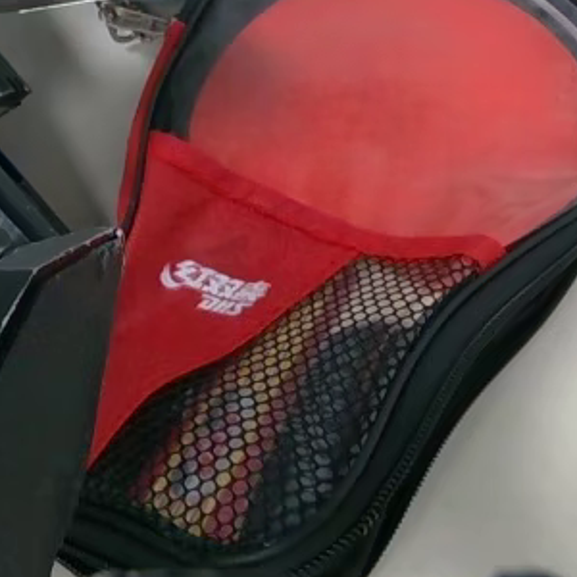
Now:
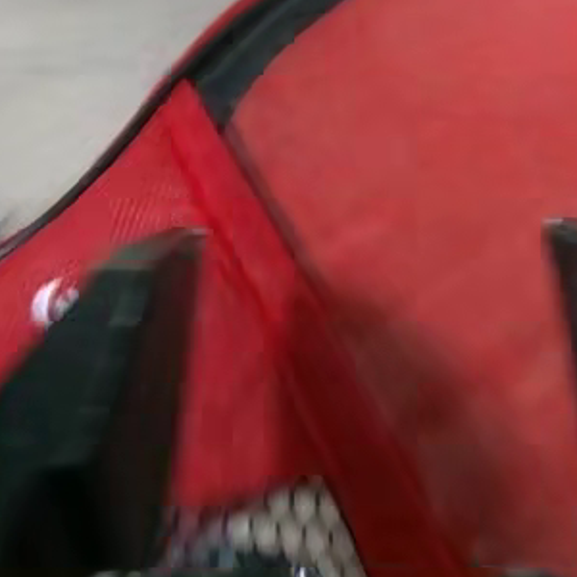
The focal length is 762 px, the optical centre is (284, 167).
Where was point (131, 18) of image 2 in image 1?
out of view
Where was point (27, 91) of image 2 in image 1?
out of view
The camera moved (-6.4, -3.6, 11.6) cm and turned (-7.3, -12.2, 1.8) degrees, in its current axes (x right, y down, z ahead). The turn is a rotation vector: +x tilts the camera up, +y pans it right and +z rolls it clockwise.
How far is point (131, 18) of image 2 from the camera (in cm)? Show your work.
Same point in image 1: out of view, so can't triangulate
Depth by eye ~ 19.8 cm
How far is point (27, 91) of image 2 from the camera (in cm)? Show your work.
Same point in image 1: out of view, so can't triangulate
Depth by eye ~ 19.1 cm
